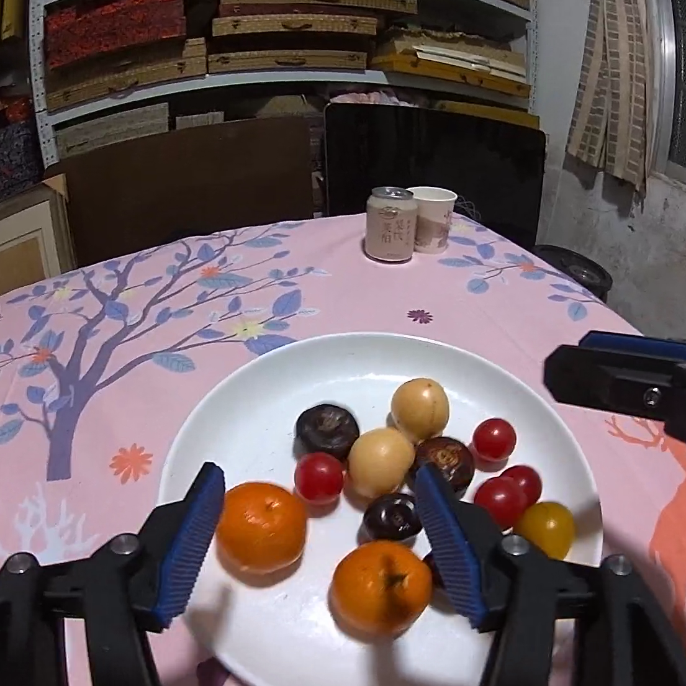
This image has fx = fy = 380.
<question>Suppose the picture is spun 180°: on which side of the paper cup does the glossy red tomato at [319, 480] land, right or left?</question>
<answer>right</answer>
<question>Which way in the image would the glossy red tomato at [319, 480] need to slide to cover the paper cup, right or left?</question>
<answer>right</answer>
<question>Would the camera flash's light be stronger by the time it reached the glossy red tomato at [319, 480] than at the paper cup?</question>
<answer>yes</answer>
